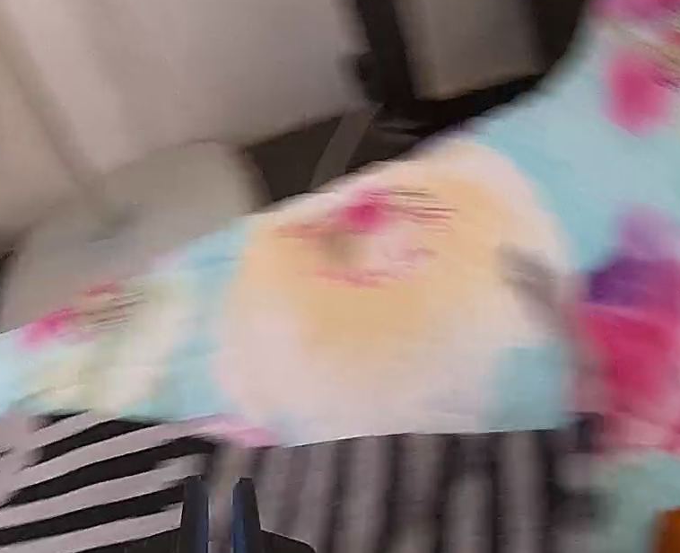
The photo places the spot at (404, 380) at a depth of 316 mm.
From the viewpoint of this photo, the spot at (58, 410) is 348 mm away.
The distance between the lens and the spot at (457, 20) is 784 mm.
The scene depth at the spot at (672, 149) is 333 mm.
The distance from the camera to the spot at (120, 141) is 758 mm.
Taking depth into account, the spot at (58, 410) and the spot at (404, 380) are 241 mm apart.
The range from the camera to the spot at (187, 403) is 338 mm.
